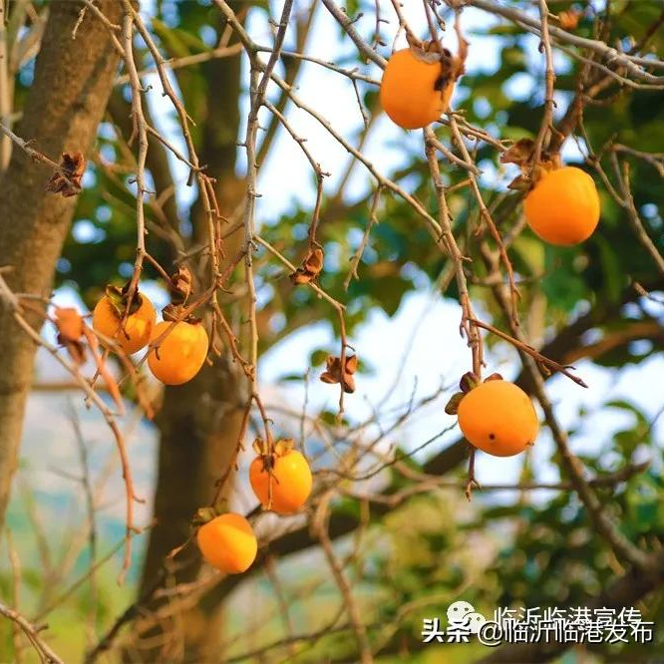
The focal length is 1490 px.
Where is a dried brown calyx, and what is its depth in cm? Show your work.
Location: (528, 164)
Edges: (498, 160), (560, 166)
Size in pixels = √((560 − 498)² + (166 − 160)²) = 62 px
True size ≈ 4.0 cm
Distance = focal length × true size / size in pixels = 1490 × 4.0 / 62 = 96.1 cm
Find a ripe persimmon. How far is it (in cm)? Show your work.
Location: (498, 418)
Edges: (462, 399), (535, 439)
Size in pixels = √((535 − 462)² + (439 − 399)²) = 83 px
True size ≈ 5.2 cm
Distance = focal length × true size / size in pixels = 1490 × 5.2 / 83 = 93.3 cm
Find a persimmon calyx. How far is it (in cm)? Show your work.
Location: (467, 388)
Edges: (443, 409), (498, 373)
Size in pixels = √((498 − 443)² + (409 − 373)²) = 66 px
True size ≈ 4.3 cm
Distance = focal length × true size / size in pixels = 1490 × 4.3 / 66 = 97.1 cm
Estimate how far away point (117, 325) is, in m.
0.953
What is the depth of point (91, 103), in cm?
127.4
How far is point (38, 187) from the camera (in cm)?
128.0
